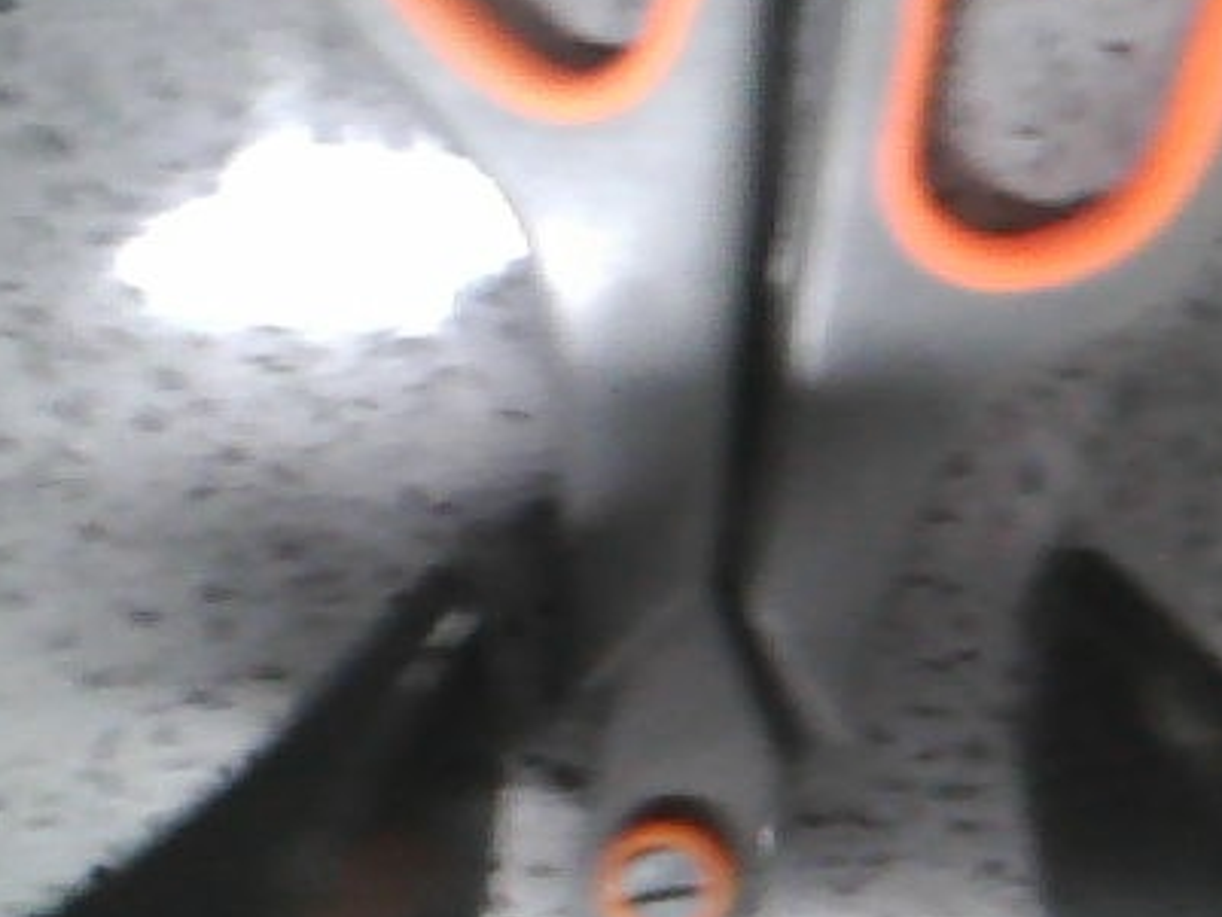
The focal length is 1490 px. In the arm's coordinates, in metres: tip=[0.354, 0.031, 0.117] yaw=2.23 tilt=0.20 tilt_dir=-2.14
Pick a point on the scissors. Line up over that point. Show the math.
Scissors: at (778, 339)
Where the gripper would land: (788, 663)
Gap right in the picture ≈ 0.000 m
Gap up in the picture ≈ 0.026 m
Picture right, in the arm's axes = (cos(yaw), sin(yaw)) = (cos(2.23), sin(2.23)) = (-0.612, 0.790)
Picture up, in the arm's axes = (-sin(yaw), cos(yaw)) = (-0.790, -0.612)
Move = gap right · picture right + gap up · picture up = 0.000 · (-0.612, 0.790) + 0.026 · (-0.790, -0.612) = (-0.021, -0.016) m
Goal = tip + move = (0.354, 0.031) + (-0.021, -0.016) = (0.333, 0.015) m
Length of the move = √((-0.021)² + (-0.016)²) = 0.026 m
Already lined up (within 0.02 m)? 0.026 ≥ 0.02, so no
